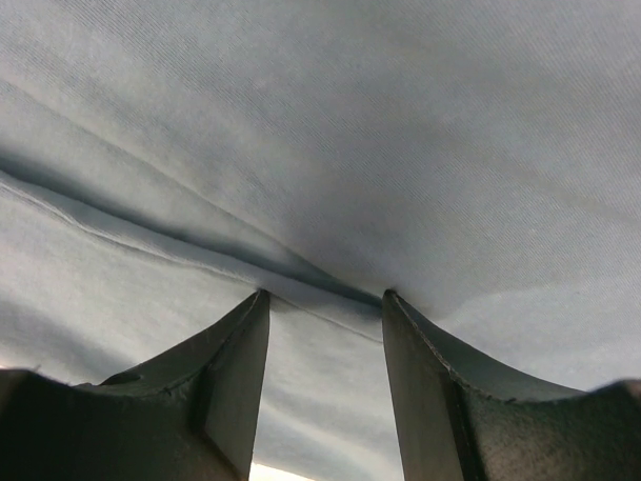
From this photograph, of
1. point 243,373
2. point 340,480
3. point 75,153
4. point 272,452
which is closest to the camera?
point 243,373

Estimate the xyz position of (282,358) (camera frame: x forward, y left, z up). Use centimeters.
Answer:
(17.6, 1.6, -5.0)

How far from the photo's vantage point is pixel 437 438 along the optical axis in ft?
0.243

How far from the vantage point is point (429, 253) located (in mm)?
143

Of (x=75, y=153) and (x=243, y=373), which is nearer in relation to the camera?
(x=243, y=373)

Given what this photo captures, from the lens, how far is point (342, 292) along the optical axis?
15.5 cm

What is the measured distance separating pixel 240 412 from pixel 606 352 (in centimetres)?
15.6

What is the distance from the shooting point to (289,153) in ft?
0.399

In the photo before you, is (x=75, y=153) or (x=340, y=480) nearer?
(x=75, y=153)

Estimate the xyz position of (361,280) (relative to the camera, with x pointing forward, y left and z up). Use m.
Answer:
(0.151, -0.015, -0.015)

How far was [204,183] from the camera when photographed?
0.420ft

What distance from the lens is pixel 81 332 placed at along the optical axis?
17.6cm

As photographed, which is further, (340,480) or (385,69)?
(340,480)

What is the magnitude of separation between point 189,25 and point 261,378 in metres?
0.101

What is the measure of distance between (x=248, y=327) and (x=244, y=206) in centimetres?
4.1

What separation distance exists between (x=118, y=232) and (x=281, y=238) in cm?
5.4

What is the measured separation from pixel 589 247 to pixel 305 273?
0.321 feet

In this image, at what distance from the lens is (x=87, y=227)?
5.35 inches

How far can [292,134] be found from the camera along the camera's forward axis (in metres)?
0.118

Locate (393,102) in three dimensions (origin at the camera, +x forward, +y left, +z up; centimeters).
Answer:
(11.2, -2.0, 3.7)

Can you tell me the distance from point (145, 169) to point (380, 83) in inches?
2.90

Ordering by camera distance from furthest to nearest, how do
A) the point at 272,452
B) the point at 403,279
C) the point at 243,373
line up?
1. the point at 272,452
2. the point at 403,279
3. the point at 243,373

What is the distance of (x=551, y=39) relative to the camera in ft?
0.328
